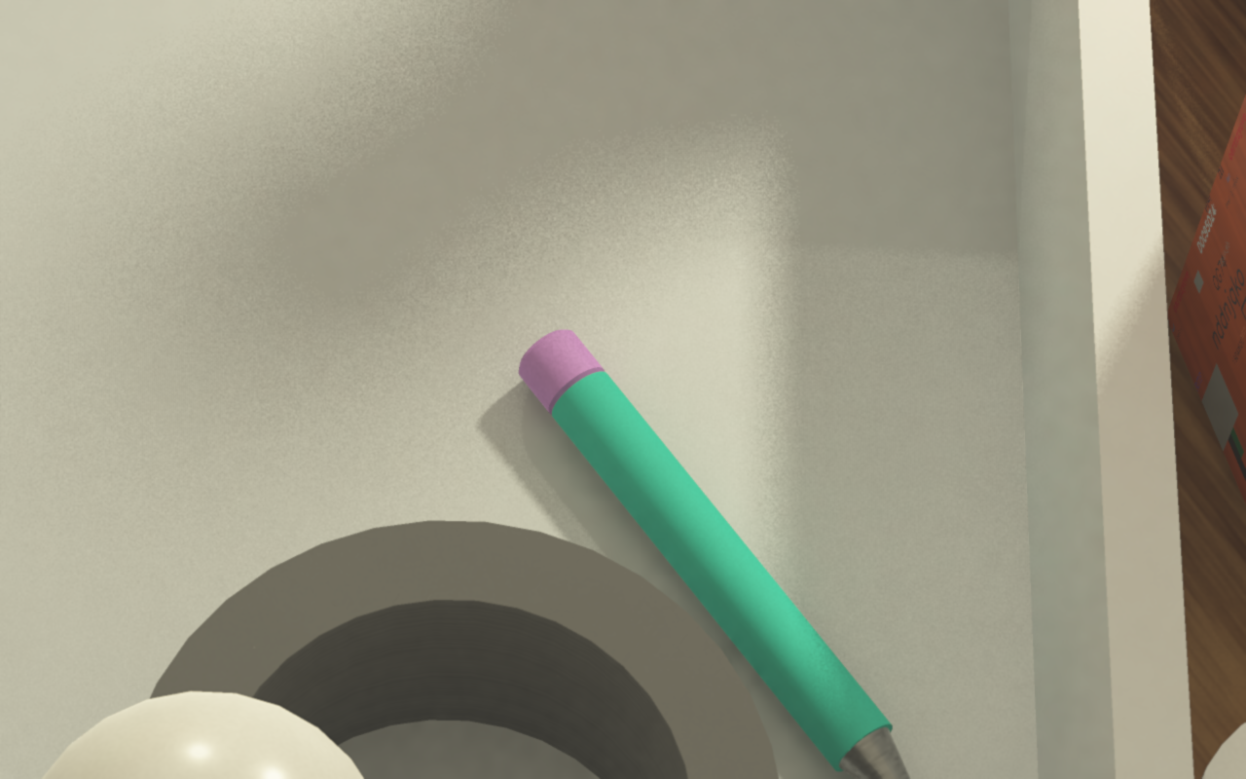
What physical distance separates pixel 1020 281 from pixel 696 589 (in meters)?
0.090

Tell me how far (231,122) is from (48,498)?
8.4 centimetres

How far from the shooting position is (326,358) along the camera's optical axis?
29.41 inches

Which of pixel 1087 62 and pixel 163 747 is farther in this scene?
pixel 1087 62

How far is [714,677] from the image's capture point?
26.35 inches

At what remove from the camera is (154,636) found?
71.9 centimetres

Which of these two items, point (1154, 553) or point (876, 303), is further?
point (876, 303)

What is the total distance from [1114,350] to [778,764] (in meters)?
0.097

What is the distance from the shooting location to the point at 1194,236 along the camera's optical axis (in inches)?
29.09

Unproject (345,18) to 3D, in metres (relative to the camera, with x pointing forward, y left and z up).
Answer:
(0.782, 0.052, 0.070)

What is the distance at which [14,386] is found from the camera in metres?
0.740

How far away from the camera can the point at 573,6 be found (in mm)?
786

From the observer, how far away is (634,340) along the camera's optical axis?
753 mm

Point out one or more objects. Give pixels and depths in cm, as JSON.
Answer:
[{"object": "marker", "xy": [712, 558], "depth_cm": 71.9}]

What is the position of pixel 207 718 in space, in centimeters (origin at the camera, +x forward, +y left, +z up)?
(60.5, 6.0, -4.8)

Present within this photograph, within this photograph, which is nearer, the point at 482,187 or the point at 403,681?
the point at 403,681

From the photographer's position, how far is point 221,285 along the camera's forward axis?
2.470ft

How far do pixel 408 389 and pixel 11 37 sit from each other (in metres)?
0.104
